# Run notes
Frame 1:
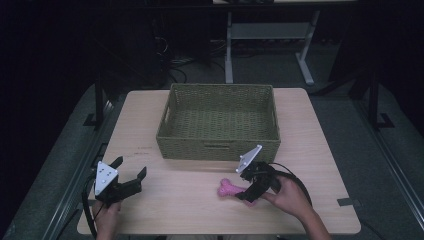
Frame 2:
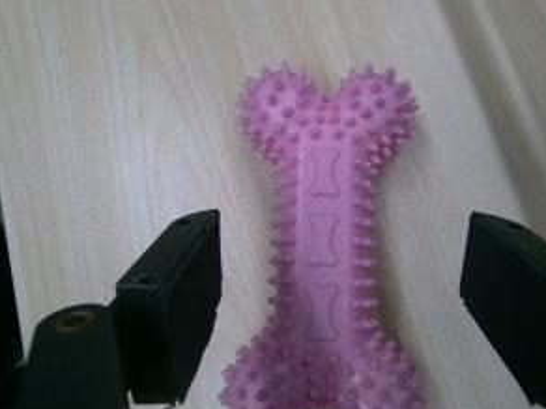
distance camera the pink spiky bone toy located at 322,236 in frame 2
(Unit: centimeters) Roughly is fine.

I'd say 12 cm.

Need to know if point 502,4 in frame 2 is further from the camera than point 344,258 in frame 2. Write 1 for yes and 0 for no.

1

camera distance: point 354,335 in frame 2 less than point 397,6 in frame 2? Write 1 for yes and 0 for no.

1

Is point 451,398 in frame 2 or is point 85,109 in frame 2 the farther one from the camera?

Point 85,109 in frame 2 is further.

